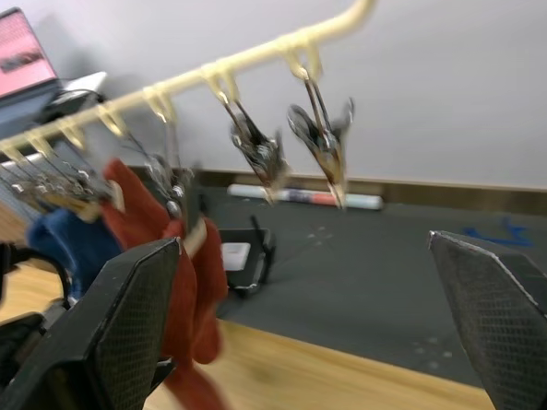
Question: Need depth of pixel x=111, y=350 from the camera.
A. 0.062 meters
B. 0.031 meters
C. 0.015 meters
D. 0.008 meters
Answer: A.

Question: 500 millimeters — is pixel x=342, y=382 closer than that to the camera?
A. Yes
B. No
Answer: A.

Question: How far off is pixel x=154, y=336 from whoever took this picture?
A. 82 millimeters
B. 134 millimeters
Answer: A.

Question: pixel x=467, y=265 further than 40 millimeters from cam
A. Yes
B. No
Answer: A.

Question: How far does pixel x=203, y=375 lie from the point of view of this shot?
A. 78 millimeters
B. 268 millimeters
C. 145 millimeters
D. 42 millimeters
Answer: B.

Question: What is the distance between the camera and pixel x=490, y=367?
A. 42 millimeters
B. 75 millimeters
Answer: B.

